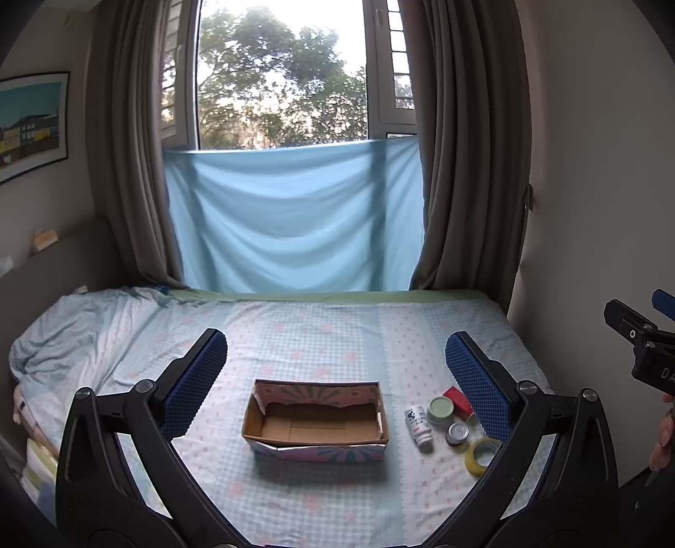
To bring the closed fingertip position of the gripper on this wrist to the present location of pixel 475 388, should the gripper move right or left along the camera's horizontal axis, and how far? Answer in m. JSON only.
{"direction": "right", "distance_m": 0.055}

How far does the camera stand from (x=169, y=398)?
65 millimetres

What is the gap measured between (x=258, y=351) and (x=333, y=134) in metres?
0.943

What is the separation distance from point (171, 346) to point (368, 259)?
97.1 cm

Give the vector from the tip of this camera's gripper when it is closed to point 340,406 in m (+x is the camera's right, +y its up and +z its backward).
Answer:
(0.007, -0.356, -0.472)

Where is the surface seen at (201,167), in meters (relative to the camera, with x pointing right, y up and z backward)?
(-0.678, 0.445, -1.104)

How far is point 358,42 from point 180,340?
146.4cm

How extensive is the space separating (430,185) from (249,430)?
3.272 feet

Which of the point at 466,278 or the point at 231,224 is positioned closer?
the point at 466,278

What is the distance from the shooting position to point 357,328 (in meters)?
0.896

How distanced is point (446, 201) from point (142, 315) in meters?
1.335

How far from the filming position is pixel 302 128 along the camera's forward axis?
106.4cm

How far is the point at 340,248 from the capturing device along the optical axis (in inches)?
49.21

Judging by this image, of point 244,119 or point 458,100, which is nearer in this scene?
point 458,100

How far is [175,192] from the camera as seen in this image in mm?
1151

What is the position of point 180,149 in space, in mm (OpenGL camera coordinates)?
(-808, 553, -1070)

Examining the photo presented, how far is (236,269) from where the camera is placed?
1.326 m

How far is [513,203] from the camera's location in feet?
2.890

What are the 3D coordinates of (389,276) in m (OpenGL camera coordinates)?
(0.263, -0.094, -1.306)

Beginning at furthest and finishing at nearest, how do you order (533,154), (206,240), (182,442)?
(206,240), (533,154), (182,442)

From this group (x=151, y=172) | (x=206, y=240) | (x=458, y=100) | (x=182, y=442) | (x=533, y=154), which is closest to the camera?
(x=182, y=442)

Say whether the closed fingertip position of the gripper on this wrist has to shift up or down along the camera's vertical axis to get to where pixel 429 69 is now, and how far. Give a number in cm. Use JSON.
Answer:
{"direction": "up", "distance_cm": 74.0}

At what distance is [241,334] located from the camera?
2.870 feet

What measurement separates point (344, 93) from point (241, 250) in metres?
0.916

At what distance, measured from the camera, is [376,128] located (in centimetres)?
102.9

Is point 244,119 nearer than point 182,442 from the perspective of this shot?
No

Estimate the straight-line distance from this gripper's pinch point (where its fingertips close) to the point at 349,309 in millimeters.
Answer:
874
